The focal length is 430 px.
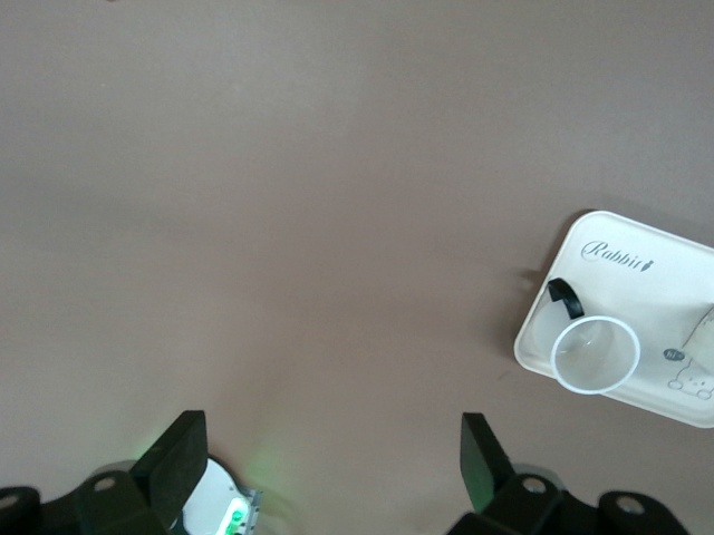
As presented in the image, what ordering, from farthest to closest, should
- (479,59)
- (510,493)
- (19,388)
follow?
(19,388) → (479,59) → (510,493)

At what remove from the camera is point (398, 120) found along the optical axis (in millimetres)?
501

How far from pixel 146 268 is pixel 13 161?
0.209 m

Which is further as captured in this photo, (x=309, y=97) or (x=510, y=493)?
(x=309, y=97)

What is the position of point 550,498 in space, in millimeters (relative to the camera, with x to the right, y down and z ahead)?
(44, 52, 99)

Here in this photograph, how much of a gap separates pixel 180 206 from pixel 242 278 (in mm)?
119

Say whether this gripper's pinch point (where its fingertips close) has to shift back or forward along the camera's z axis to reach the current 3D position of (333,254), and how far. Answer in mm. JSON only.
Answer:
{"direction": "forward", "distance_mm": 387}

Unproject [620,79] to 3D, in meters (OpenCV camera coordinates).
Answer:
(0.287, -0.213, 0.473)

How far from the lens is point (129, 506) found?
0.305 feet

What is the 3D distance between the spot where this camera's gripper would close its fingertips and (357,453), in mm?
512

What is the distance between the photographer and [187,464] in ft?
0.446

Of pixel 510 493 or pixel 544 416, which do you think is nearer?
pixel 510 493

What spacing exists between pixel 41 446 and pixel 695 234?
96.8cm

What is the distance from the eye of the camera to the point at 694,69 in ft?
1.527

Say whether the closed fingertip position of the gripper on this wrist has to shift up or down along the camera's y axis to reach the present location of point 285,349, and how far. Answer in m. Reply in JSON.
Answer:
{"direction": "down", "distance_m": 0.044}

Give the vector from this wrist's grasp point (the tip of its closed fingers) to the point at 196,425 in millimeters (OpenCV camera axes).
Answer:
(-44, -11, -20)

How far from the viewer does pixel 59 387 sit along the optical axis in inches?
25.10

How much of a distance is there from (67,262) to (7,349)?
179mm

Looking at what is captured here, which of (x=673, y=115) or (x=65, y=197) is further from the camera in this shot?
(x=65, y=197)

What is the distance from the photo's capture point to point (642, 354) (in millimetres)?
560

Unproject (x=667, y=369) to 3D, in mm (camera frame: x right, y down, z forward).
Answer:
(403, 128, 563)

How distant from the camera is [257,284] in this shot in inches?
22.44

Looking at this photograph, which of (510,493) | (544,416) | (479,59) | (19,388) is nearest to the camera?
(510,493)

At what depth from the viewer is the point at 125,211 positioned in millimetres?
554

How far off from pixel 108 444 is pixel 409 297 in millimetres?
519

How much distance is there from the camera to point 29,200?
559 mm

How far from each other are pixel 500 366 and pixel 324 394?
24.5 cm
